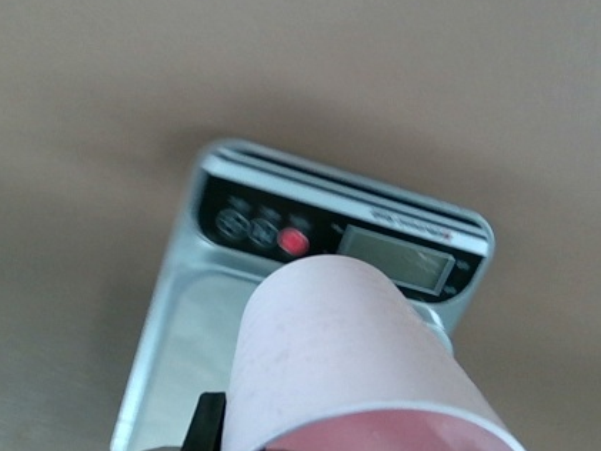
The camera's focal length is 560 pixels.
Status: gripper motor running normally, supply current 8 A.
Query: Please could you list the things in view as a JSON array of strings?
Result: ["pink cup", "silver digital scale", "brownish surface", "dark gripper part"]
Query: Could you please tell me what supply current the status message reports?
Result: The reported supply current is 8 A.
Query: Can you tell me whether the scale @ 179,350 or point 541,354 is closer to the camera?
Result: The scale @ 179,350
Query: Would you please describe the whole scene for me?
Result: A pink cup is in the foreground, tilted so that part of its inside shows. Behind it, a silver digital scale with a black control panel rests on a plain brownish surface. The picture is slightly blurry, and a dark gripper part shows near the bottom edge.
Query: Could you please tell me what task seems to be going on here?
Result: Placing a cup on a scale
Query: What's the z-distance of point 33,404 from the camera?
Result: Approximately 12.3 inches
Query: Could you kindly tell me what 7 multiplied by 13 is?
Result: It is 91
